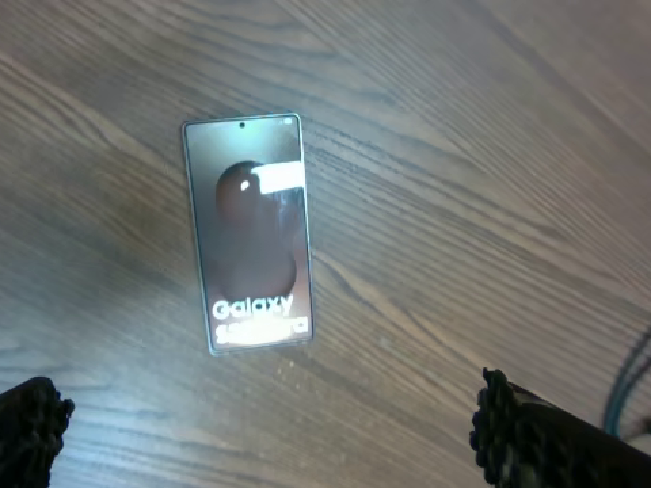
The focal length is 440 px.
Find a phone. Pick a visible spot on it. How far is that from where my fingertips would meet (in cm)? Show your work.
Where the fingertips would meet: pixel (269, 400), depth ≈ 9.5 cm
Phone: pixel (243, 151), depth ≈ 29.5 cm
Ahead = object depth − fingertip depth = 29.5 − 9.5 = 20.0 cm
Right of the fingertips ≈ -1.9 cm
Down from the fingertips ≈ -9.6 cm
Total distance = √(ahead² + right² + down²) = √(20.0² + (-1.9)² + (-9.6)²) = 22.3 cm
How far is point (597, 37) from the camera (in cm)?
33.0
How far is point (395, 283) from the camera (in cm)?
34.2
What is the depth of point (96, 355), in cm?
31.4
